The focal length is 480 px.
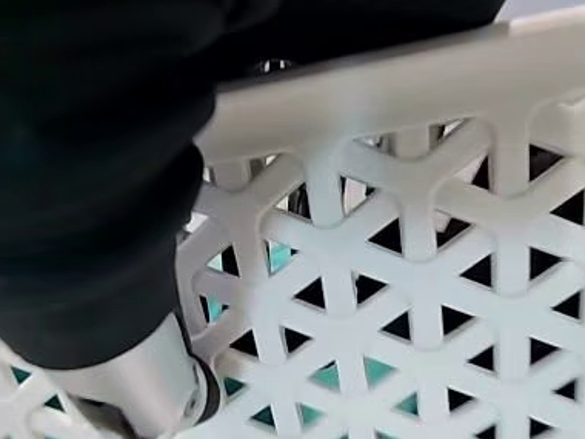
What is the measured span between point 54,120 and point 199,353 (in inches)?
2.73

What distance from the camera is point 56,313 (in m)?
0.070

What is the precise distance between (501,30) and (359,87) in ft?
0.082

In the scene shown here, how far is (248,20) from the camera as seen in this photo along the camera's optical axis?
6.9 cm

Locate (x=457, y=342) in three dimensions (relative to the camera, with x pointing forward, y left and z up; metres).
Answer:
(0.115, -0.040, -0.030)

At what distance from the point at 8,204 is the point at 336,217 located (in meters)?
0.060

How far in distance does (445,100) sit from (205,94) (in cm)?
4.5

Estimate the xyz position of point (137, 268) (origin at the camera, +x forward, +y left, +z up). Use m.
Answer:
(0.074, 0.024, -0.008)

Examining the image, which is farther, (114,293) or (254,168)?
(254,168)

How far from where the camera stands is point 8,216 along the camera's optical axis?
0.207ft

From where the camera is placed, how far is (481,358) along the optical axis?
120 mm

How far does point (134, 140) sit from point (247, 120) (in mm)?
35

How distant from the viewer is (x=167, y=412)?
3.85 inches

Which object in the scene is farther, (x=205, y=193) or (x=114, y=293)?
(x=205, y=193)

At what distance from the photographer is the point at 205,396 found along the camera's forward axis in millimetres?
113

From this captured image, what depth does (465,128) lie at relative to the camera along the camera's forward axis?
0.100 meters

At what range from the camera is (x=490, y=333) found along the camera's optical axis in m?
0.114

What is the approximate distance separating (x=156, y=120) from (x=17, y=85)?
1.7 centimetres

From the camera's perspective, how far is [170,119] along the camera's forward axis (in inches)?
2.83

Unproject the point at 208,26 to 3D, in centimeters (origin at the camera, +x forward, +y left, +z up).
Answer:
(7.5, 1.2, 2.7)

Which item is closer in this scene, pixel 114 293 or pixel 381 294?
pixel 114 293
